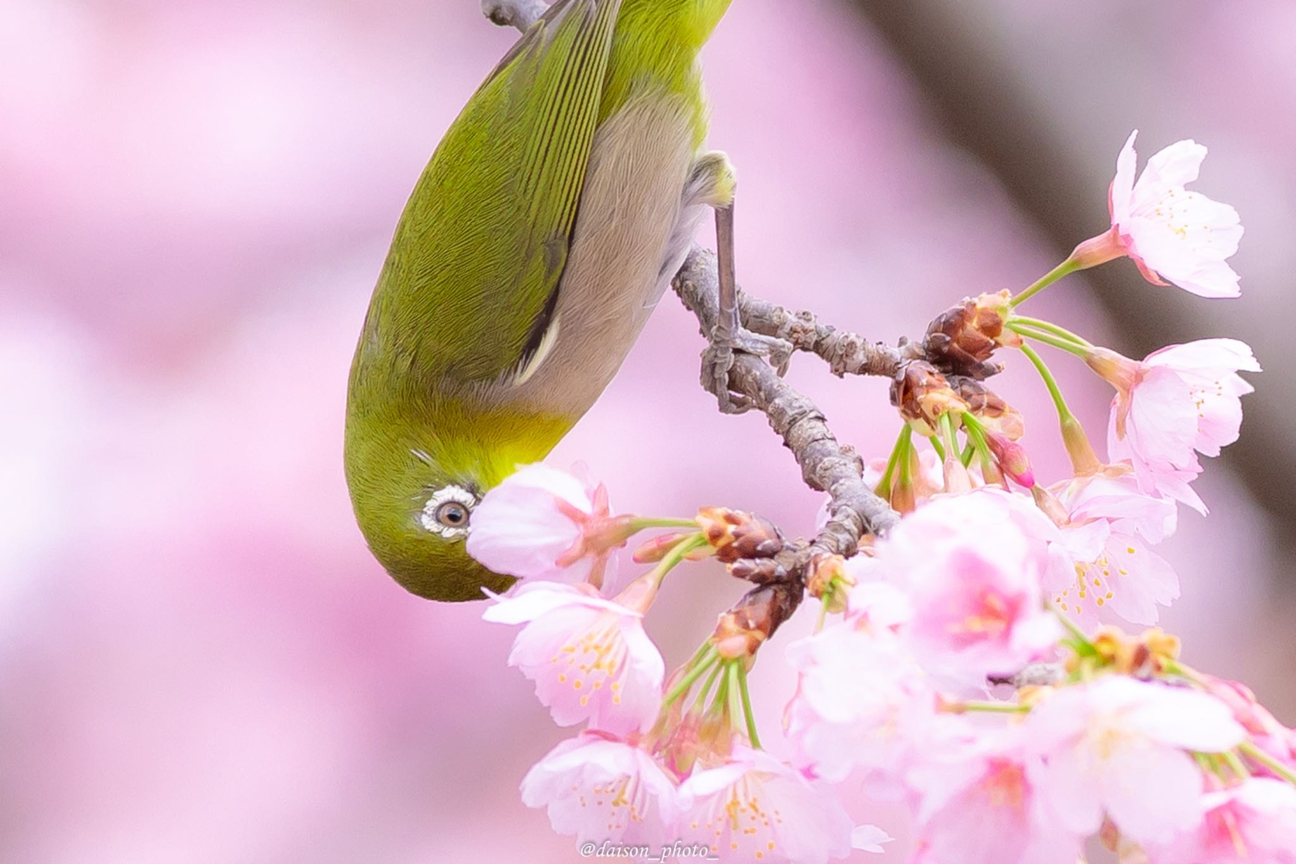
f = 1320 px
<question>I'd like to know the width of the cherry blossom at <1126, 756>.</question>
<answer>About 23 millimeters</answer>
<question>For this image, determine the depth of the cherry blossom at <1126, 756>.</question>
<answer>About 143 millimeters</answer>
